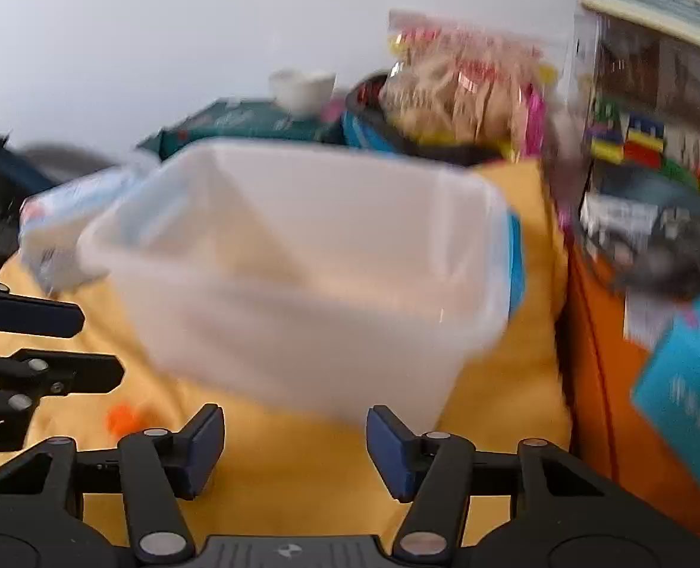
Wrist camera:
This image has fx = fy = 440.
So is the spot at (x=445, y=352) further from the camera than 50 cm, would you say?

no

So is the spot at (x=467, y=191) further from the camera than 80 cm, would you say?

no

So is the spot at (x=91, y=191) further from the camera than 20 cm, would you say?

yes

